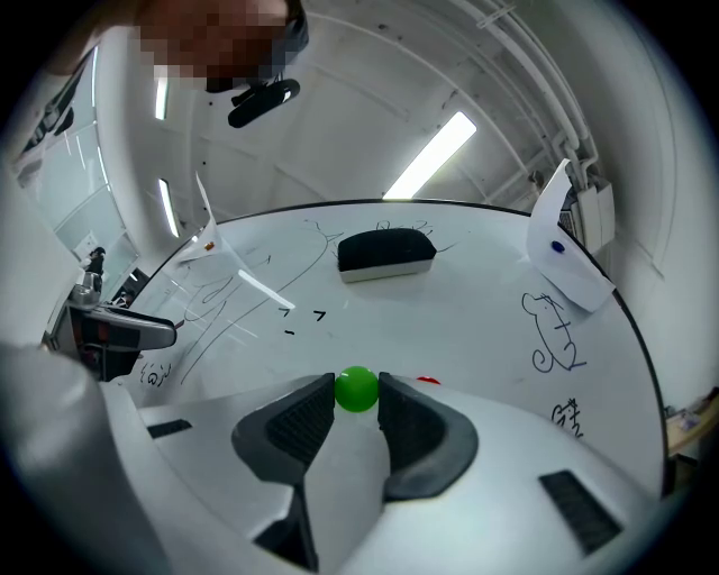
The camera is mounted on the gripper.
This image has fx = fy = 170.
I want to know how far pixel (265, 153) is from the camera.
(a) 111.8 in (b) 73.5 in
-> (b) 73.5 in
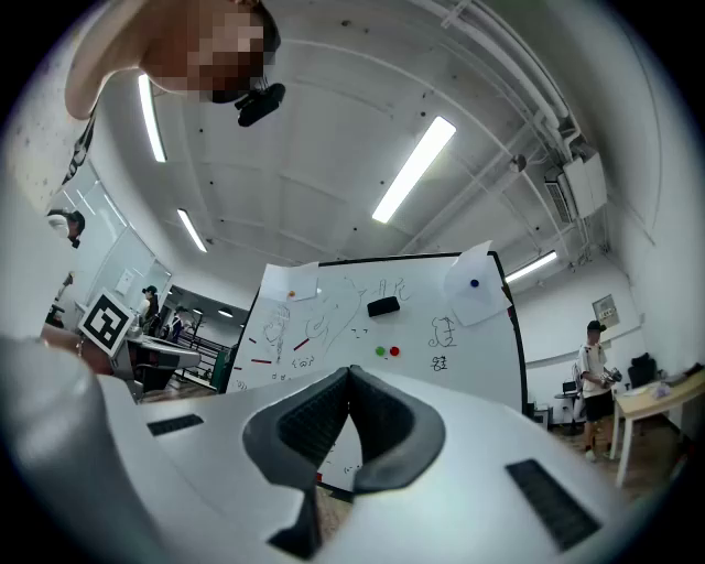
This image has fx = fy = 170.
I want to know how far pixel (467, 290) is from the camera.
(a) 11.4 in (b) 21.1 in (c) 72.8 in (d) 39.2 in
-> (b) 21.1 in
